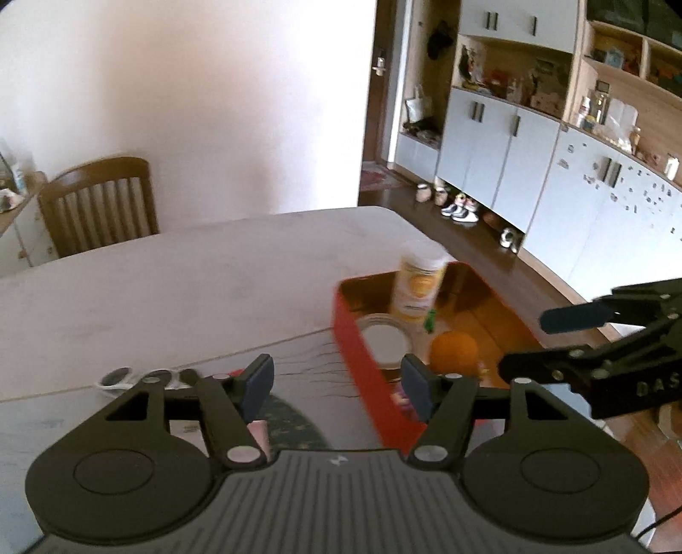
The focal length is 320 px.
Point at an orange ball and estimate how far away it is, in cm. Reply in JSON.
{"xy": [453, 353], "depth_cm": 28.6}
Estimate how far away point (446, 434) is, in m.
0.065
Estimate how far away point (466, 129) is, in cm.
207.0
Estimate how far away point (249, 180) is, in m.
1.163
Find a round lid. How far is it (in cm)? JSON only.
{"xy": [427, 255], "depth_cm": 30.2}
